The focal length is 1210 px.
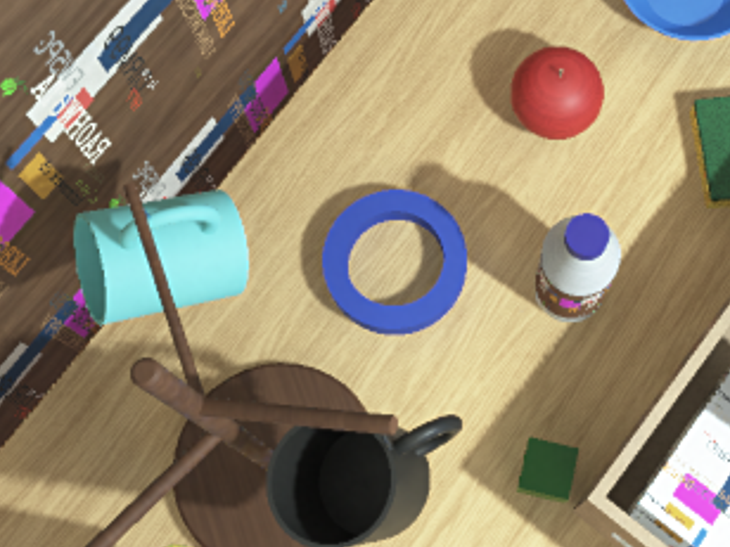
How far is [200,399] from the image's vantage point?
2.062 feet

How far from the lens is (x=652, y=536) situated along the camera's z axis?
0.788 meters

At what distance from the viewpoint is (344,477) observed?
0.795 m

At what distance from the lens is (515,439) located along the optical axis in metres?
0.929
